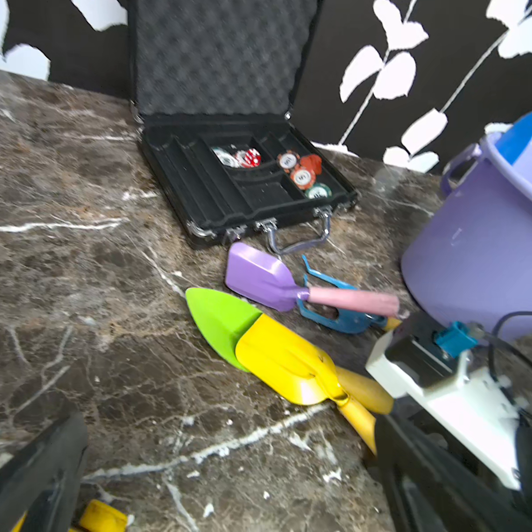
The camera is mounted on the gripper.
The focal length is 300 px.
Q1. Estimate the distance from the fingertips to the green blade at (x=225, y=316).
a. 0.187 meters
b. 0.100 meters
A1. a.

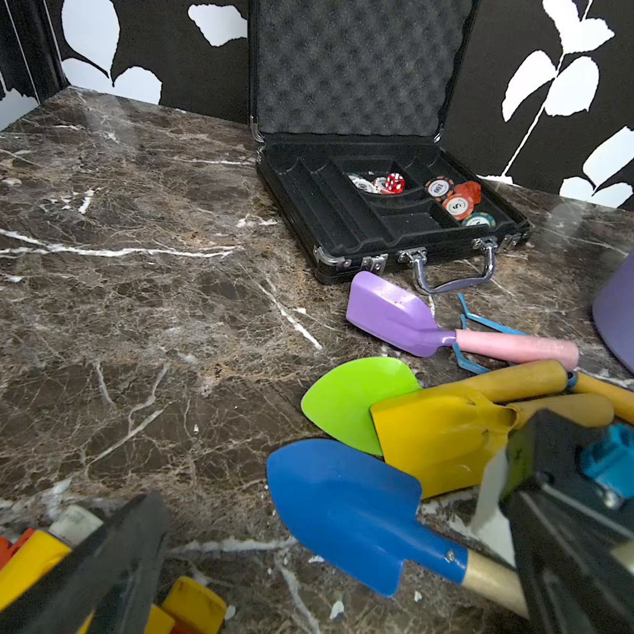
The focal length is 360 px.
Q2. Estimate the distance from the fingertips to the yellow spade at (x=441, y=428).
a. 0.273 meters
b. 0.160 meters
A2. b.

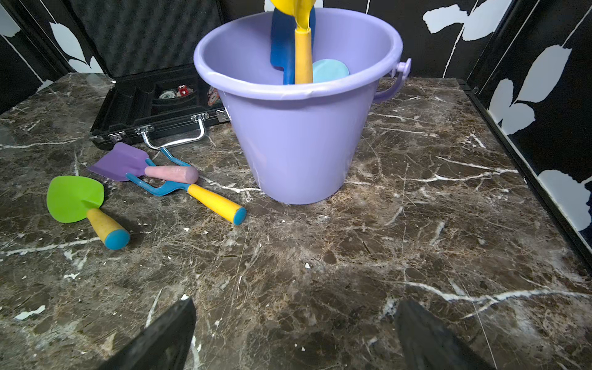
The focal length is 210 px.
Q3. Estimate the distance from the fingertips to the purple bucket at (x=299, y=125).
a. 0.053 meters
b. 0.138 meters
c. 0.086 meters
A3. b.

